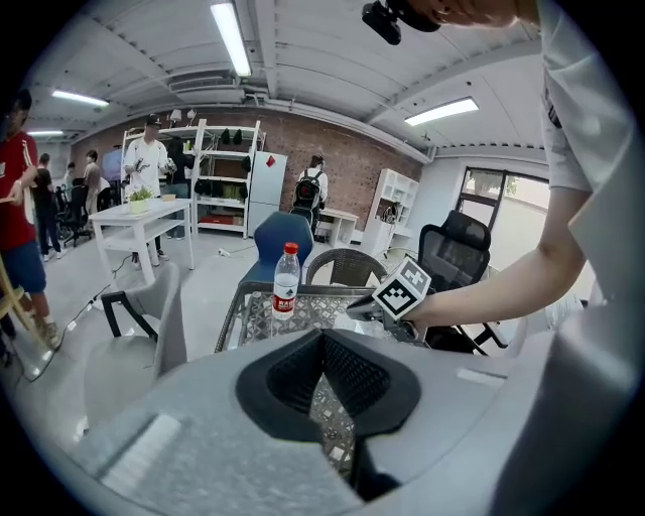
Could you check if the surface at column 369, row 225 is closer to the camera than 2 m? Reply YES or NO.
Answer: NO.
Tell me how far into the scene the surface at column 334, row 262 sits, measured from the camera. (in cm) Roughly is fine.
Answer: 109 cm.
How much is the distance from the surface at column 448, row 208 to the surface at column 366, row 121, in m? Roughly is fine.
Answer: 2.59 m.
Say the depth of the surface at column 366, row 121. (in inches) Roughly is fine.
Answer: 100 in.
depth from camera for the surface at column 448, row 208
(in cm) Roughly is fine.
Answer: 269 cm.
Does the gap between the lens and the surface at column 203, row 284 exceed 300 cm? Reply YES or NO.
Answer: NO.
